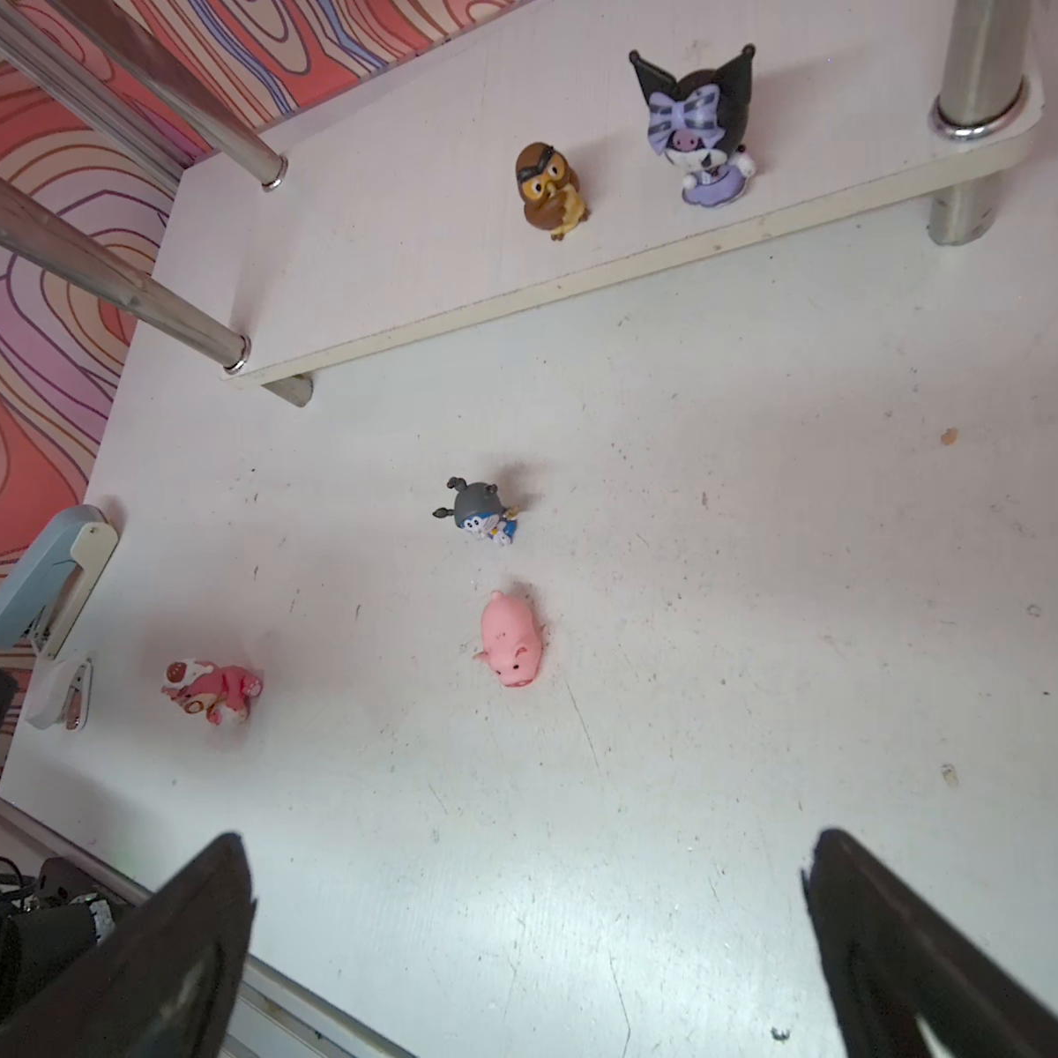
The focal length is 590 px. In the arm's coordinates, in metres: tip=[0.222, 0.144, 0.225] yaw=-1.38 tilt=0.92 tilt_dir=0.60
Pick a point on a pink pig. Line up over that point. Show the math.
Pink pig: pixel (510, 655)
Where the gripper would land: (745, 801)
Offset right in the image ≈ -0.112 m
Offset up in the image ≈ 0.067 m
Image right, in the arm's axes = (cos(yaw), sin(yaw)) = (cos(-1.38), sin(-1.38)) = (0.190, -0.982)
Image up, in the arm's axes = (-sin(yaw), cos(yaw)) = (0.982, 0.190)
Move = offset right × image right + offset up × image up = -0.112 × (0.190, -0.982) + 0.067 × (0.982, 0.190) = (0.045, 0.123) m
Target = tip + move = (0.222, 0.144) + (0.045, 0.123) = (0.267, 0.267) m
Distance to move = √(0.045² + 0.123²) = 0.131 m
Already lined up (within 0.02 m)? 0.131 ≥ 0.02, so no
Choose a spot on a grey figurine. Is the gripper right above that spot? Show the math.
Grey figurine: pixel (480, 516)
Where the gripper would land: (745, 801)
Offset right in the image ≈ -0.127 m
Offset up in the image ≈ 0.142 m
Image right, in the arm's axes = (cos(yaw), sin(yaw)) = (cos(-1.38), sin(-1.38)) = (0.190, -0.982)
Image up, in the arm's axes = (-sin(yaw), cos(yaw)) = (0.982, 0.190)
Move = offset right × image right + offset up × image up = -0.127 × (0.190, -0.982) + 0.142 × (0.982, 0.190) = (0.115, 0.152) m
Target = tip + move = (0.222, 0.144) + (0.115, 0.152) = (0.337, 0.296) m
Distance to move = √(0.115² + 0.152²) = 0.191 m
Lined up (within 0.02 m)? 0.191 ≥ 0.02, so no
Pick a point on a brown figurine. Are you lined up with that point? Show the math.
Brown figurine: pixel (557, 211)
Where the gripper would land: (745, 801)
Offset right in the image ≈ -0.049 m
Offset up in the image ≈ 0.268 m
Image right, in the arm's axes = (cos(yaw), sin(yaw)) = (cos(-1.38), sin(-1.38)) = (0.190, -0.982)
Image up, in the arm's axes = (-sin(yaw), cos(yaw)) = (0.982, 0.190)
Move = offset right × image right + offset up × image up = -0.049 × (0.190, -0.982) + 0.268 × (0.982, 0.190) = (0.254, 0.099) m
Target = tip + move = (0.222, 0.144) + (0.254, 0.099) = (0.476, 0.243) m
Distance to move = √(0.254² + 0.099²) = 0.273 m
Lined up (within 0.02 m)? 0.273 ≥ 0.02, so no
